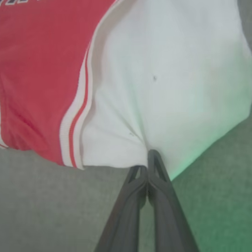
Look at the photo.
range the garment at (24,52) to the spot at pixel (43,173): 106 millimetres
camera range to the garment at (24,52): 158 millimetres
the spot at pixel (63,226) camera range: 141 millimetres
